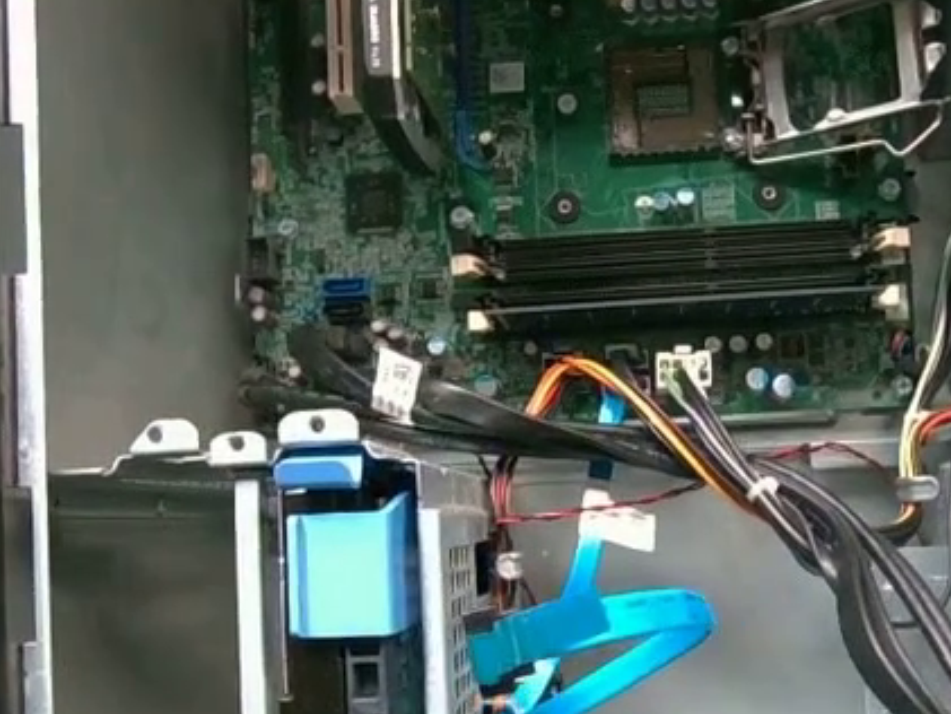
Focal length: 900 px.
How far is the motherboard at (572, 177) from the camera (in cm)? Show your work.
Real size ~ 24.1 cm
Edge pixels: (251, 177), (906, 177)
Apparent size = 906 - 251 = 655 px
Depth = focal length * real size / apparent size = 900 * 24.1 / 655 = 33.1 cm
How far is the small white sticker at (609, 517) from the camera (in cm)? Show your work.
Real size ~ 2.3 cm
Edge pixels: (584, 511), (654, 530)
Apparent size = sqrt((654 - 584)**2 + (530 - 511)**2) = 73 px
Depth = focal length * real size / apparent size = 900 * 2.3 / 73 = 28.4 cm
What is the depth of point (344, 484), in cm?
18.7
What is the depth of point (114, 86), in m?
0.254
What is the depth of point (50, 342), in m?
0.224
